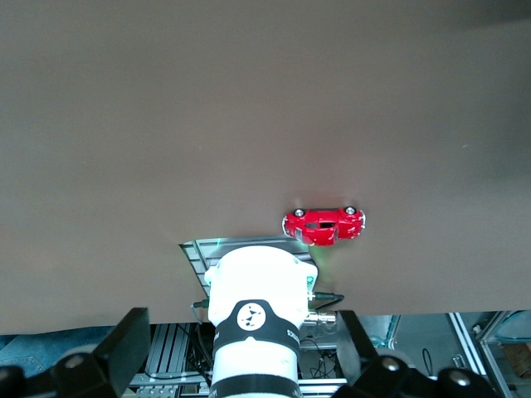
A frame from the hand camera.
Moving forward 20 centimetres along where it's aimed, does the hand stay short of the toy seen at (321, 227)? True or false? True.
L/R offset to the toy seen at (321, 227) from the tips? Right: 85 millimetres.
